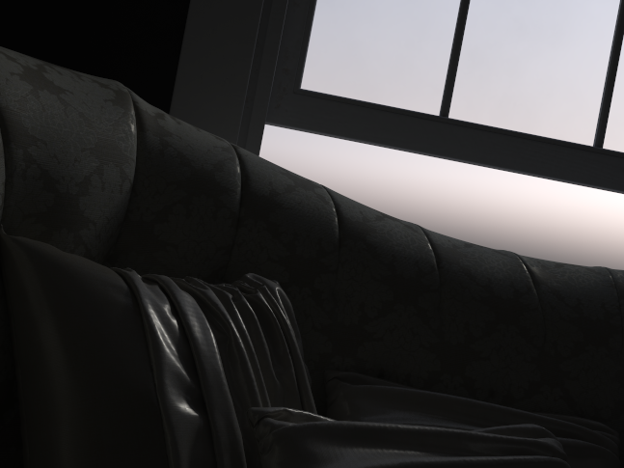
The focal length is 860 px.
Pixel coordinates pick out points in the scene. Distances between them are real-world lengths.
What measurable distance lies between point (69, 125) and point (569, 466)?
36.6 inches

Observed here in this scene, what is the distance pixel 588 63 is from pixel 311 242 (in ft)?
3.80

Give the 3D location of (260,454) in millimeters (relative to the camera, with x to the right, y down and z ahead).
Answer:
(-68, 291, 1127)

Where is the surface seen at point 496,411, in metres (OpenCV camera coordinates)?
(0.32, 0.31, 1.51)

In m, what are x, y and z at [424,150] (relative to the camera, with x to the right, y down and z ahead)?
(0.29, -0.22, 2.26)

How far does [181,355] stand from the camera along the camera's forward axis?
119 centimetres

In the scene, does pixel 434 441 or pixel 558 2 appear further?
pixel 558 2

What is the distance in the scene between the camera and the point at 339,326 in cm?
157

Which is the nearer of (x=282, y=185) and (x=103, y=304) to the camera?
(x=103, y=304)

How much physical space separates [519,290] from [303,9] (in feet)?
3.14

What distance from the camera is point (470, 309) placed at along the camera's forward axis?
5.39 ft

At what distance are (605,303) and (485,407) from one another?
399 millimetres

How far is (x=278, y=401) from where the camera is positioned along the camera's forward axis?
1304mm

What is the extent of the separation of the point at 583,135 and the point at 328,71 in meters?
0.71

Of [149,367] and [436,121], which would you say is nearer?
[149,367]

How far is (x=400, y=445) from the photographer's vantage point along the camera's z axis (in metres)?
1.20

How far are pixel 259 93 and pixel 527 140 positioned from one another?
720 millimetres

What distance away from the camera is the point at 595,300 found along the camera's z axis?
174 cm

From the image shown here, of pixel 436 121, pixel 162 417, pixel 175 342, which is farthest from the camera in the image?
pixel 436 121

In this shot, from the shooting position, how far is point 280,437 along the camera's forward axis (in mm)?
1109

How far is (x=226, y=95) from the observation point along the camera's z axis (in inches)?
83.0

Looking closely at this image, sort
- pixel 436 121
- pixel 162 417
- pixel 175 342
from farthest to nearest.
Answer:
pixel 436 121, pixel 175 342, pixel 162 417

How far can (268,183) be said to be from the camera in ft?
5.33
